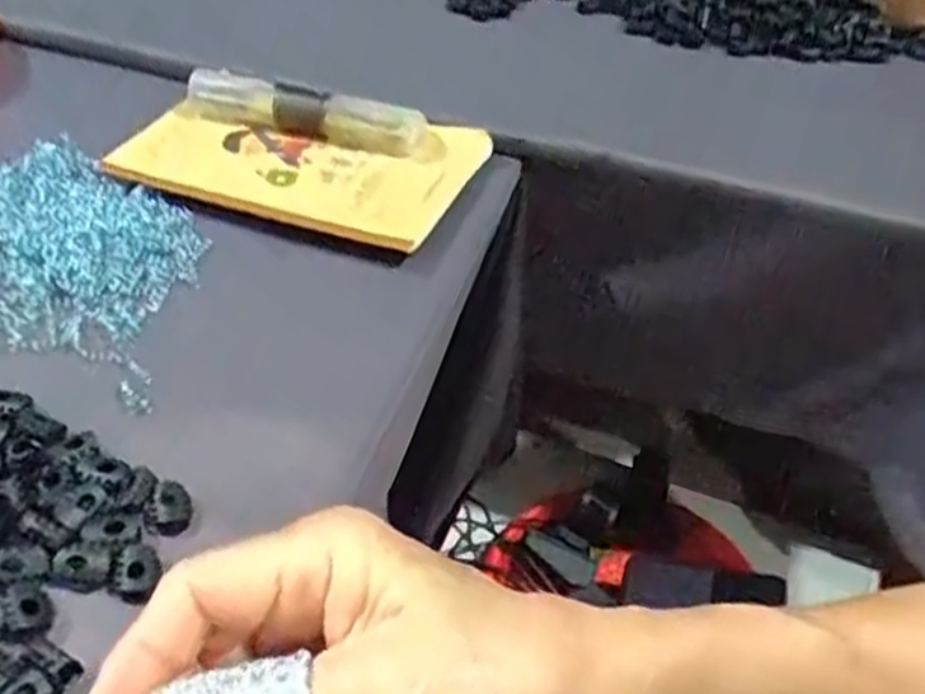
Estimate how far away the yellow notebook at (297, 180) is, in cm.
56.1
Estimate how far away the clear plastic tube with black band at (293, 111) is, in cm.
57.4
